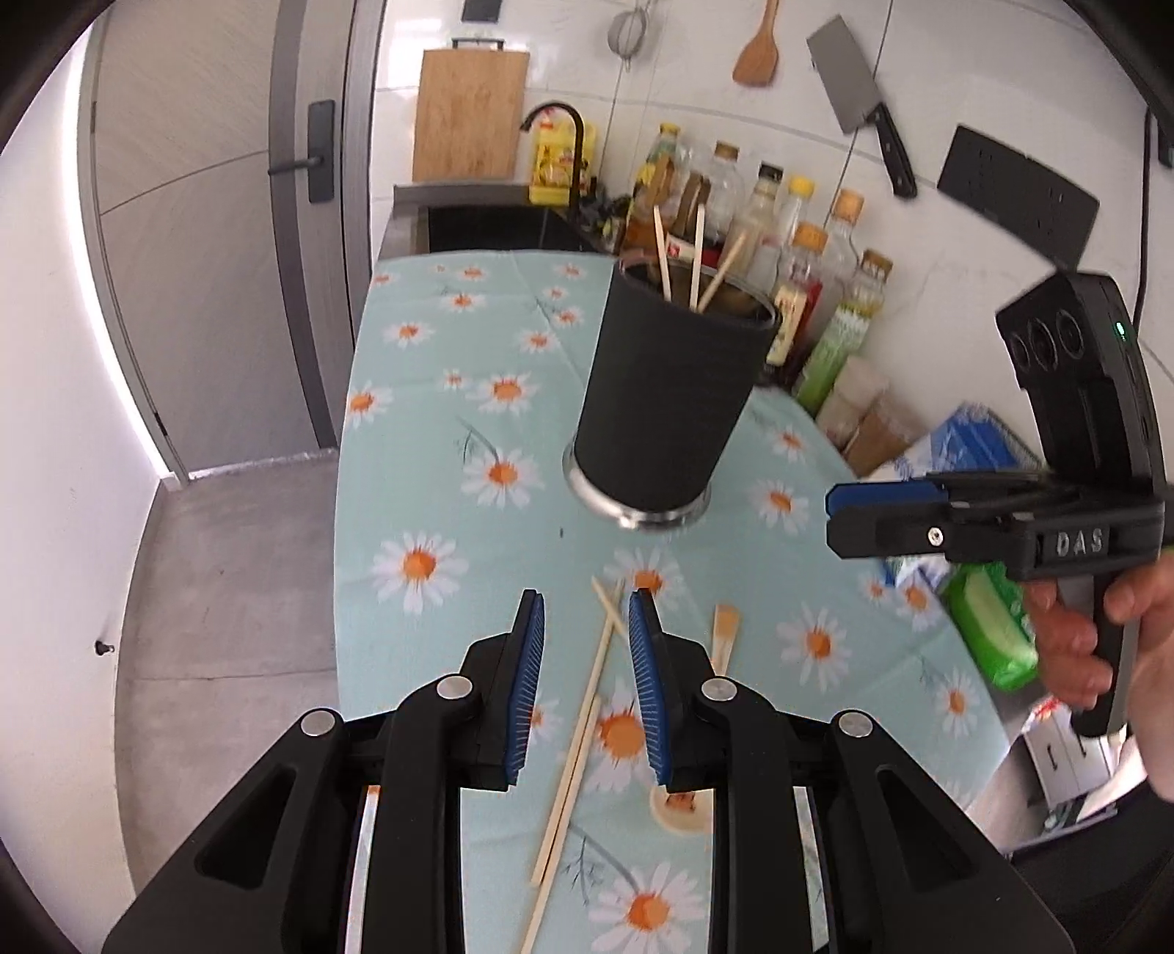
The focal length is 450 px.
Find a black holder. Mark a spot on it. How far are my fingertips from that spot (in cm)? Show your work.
Where the fingertips would meet: pixel (589, 609), depth ~ 13.1 cm
Black holder: pixel (670, 385), depth ~ 24.7 cm
Ahead = object depth - fingertip depth = 24.7 - 13.1 = 11.6 cm
Right of the fingertips ~ 4.5 cm
Down from the fingertips ~ -9.4 cm
Straight-line distance = sqrt(ahead**2 + right**2 + down**2) = sqrt(11.6**2 + 4.5**2 + (-9.4)**2) = 15.6 cm
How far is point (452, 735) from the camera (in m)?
0.069
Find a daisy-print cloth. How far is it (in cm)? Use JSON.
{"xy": [458, 511], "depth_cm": 30.7}
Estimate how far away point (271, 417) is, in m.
1.226
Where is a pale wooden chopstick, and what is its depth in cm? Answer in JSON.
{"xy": [593, 713], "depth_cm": 22.9}
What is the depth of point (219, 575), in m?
1.048
